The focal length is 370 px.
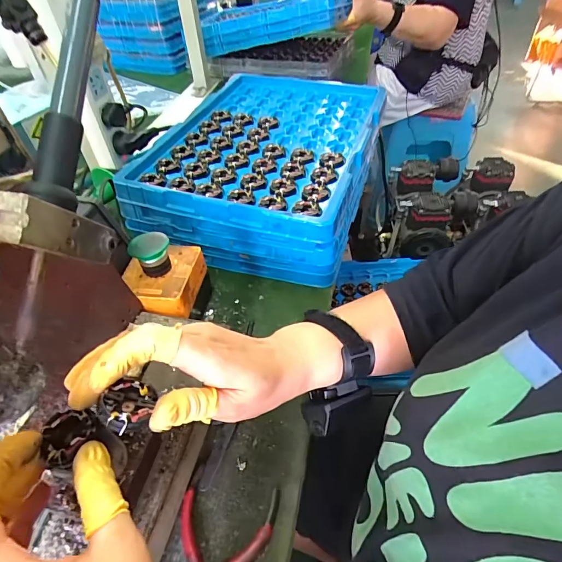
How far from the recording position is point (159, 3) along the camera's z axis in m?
0.912

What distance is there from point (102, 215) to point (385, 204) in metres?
0.892

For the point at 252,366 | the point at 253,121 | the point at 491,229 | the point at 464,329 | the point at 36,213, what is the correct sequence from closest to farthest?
the point at 36,213
the point at 252,366
the point at 464,329
the point at 491,229
the point at 253,121

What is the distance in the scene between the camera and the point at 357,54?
1.060m

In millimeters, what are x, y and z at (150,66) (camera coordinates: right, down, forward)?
(-357, -586, 1023)

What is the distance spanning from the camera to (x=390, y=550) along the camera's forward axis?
0.761ft

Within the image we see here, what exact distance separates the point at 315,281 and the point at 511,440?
0.270 m

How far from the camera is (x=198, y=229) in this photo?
0.439m

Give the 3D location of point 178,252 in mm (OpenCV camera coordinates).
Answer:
(-110, -30, 402)

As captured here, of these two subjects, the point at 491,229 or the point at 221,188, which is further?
the point at 221,188

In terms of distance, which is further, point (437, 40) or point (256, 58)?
point (437, 40)

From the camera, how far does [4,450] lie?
175 mm

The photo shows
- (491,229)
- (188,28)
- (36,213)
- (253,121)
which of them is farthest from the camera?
(188,28)

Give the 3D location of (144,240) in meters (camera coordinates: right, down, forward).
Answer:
(-0.135, -0.040, 0.368)

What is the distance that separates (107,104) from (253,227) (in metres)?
0.310

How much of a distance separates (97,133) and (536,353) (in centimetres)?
59.0

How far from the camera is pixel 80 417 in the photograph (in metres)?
0.217

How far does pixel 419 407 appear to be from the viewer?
0.815 feet

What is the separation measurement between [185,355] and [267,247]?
221 mm

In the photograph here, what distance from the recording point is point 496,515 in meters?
0.183

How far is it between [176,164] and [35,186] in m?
0.337

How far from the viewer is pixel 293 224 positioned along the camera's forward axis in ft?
1.266

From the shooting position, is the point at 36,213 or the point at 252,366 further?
the point at 252,366
